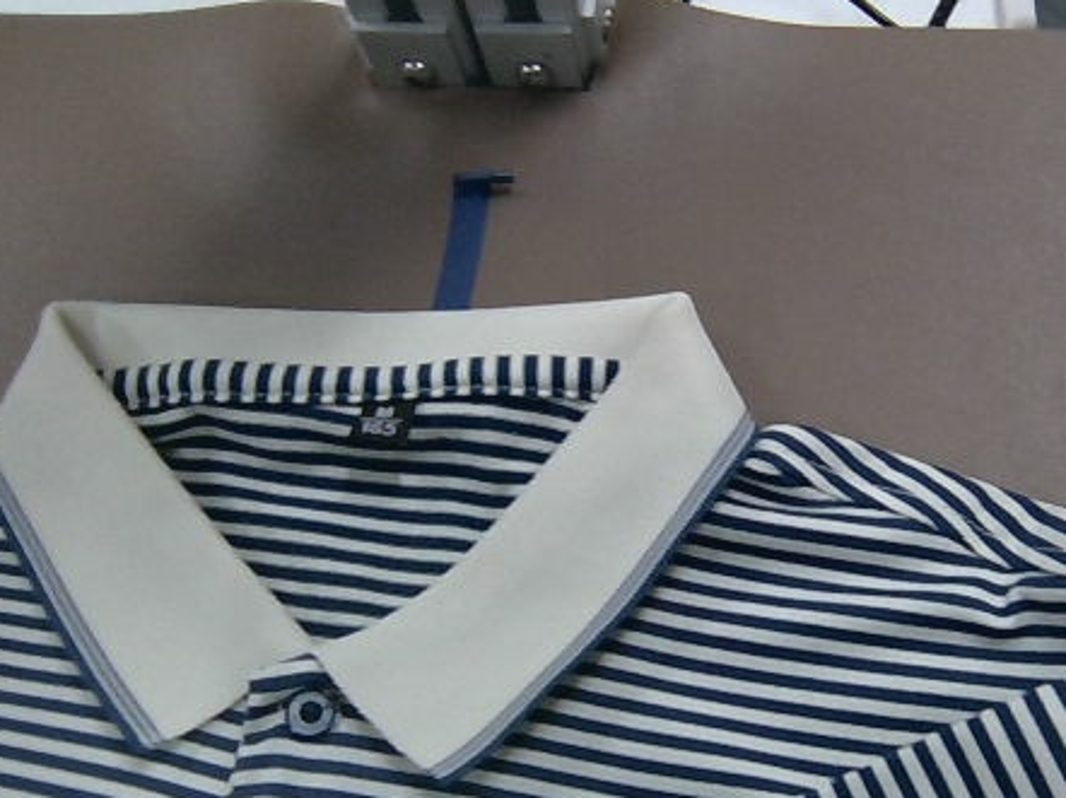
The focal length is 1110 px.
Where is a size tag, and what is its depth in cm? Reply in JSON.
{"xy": [384, 423], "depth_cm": 27.1}
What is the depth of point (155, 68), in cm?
32.6
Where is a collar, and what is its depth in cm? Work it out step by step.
Position in the image: (170, 623)
Opposite edges: (19, 543), (677, 533)
Size in pixels = sqrt((677 - 19)**2 + (543 - 533)**2) = 658 px
Real size ~ 15.9 cm
Depth = focal length * real size / size in pixels = 1110 * 15.9 / 658 = 26.8 cm
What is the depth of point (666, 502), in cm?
26.0
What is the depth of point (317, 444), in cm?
27.7
